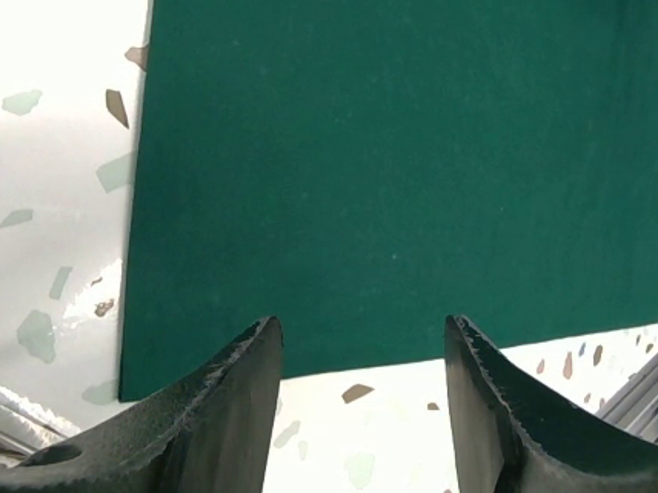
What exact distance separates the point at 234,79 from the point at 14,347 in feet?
0.365

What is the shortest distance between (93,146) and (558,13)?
0.264m

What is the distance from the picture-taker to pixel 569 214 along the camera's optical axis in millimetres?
361

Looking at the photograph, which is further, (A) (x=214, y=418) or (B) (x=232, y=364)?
(B) (x=232, y=364)

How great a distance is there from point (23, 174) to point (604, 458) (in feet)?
0.573

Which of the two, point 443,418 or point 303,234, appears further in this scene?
point 443,418

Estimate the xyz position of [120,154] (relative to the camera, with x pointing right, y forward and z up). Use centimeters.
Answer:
(-6.6, 19.9, 3.0)

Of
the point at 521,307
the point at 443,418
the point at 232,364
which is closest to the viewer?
the point at 232,364

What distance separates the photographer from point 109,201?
19.9 cm

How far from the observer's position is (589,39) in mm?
348

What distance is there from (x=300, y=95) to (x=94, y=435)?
0.567ft

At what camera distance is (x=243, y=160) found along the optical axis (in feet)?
0.736

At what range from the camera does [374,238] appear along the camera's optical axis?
10.52 inches

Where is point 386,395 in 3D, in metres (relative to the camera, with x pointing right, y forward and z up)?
(0.028, 0.288, -0.071)

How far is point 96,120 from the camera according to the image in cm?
19.3

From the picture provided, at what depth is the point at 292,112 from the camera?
23.3cm

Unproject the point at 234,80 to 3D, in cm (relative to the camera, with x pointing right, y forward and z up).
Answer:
(-3.3, 21.7, 5.9)

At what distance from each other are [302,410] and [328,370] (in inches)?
0.77

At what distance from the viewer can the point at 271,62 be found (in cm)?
22.5

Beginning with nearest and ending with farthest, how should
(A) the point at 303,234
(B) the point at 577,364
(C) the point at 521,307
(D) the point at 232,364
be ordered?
(D) the point at 232,364 → (A) the point at 303,234 → (C) the point at 521,307 → (B) the point at 577,364

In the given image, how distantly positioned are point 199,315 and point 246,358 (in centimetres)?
11.3

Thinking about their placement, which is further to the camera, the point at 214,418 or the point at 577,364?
the point at 577,364

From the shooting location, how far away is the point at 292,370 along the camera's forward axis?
251 mm
